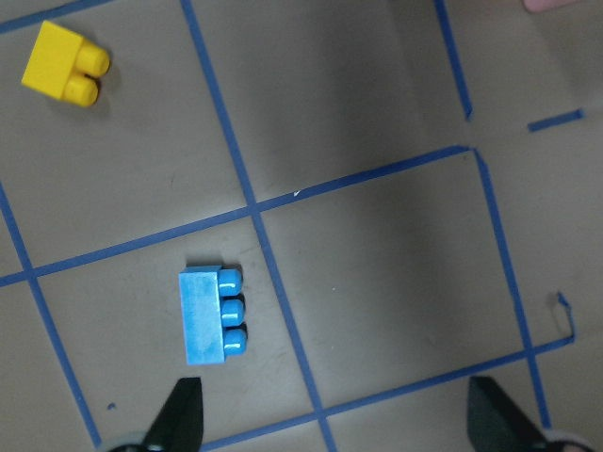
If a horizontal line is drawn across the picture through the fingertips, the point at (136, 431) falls below it.
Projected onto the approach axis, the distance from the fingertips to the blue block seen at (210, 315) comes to 26.4 centimetres.
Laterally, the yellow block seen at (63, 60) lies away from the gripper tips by 23.4 centimetres to the left.
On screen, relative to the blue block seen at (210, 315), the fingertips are lower.
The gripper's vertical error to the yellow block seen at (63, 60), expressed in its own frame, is 18.2 centimetres up.
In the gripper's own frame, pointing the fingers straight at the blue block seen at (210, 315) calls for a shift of 10.6 centimetres to the left and 6.0 centimetres down.
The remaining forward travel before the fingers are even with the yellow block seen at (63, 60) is 25.7 centimetres.
